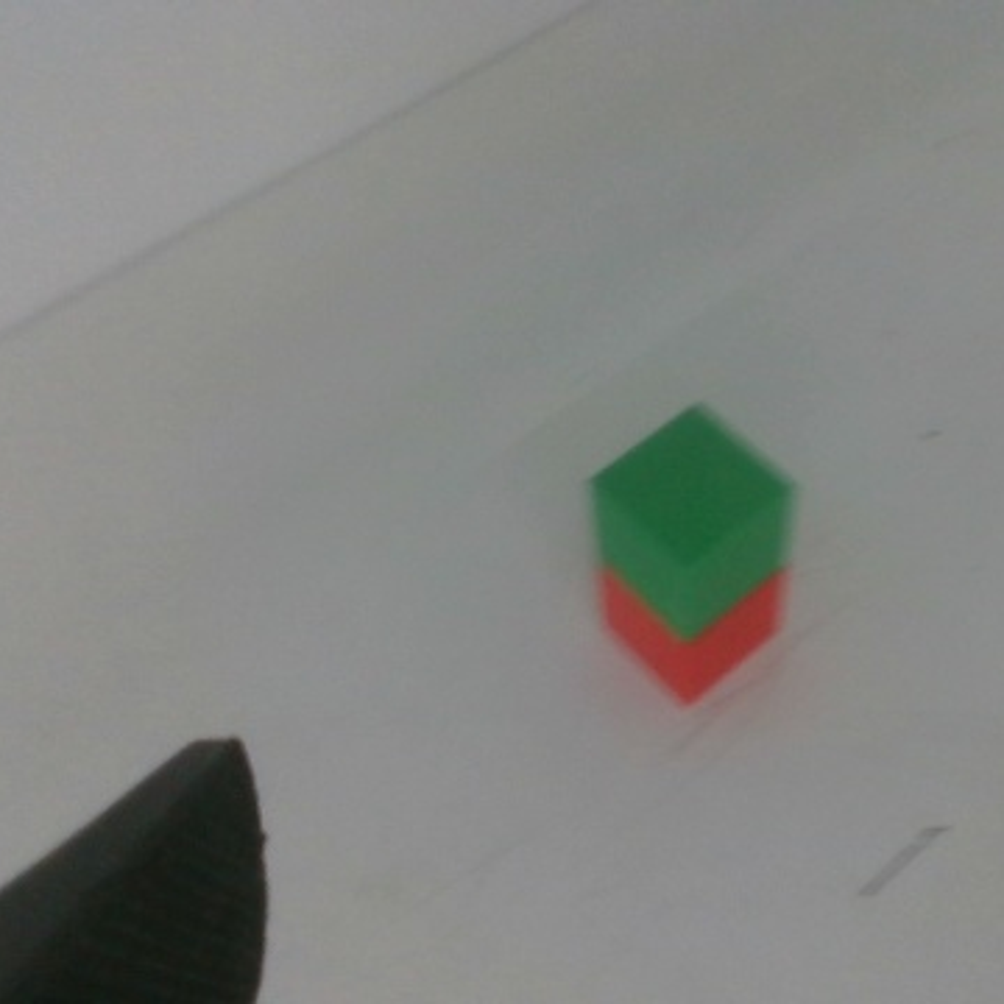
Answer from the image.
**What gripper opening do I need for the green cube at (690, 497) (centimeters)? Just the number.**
6.8

